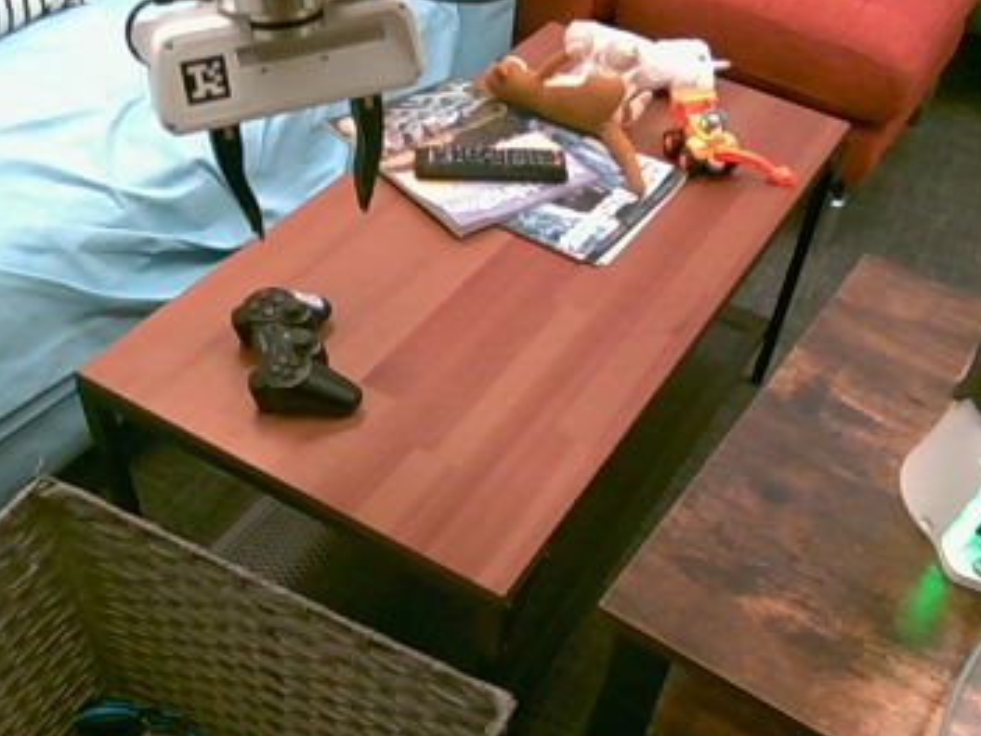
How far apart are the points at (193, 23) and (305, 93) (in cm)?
9.2
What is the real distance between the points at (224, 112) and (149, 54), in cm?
6.1
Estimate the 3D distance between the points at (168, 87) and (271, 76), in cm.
7.2
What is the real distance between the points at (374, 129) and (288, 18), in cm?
11.8
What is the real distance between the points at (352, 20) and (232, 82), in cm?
9.6
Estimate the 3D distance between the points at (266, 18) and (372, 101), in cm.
10.9
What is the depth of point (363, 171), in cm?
86.2
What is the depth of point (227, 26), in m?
0.74
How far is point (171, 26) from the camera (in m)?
0.73
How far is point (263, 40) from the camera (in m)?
0.76
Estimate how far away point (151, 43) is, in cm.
73.9
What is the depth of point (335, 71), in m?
0.80
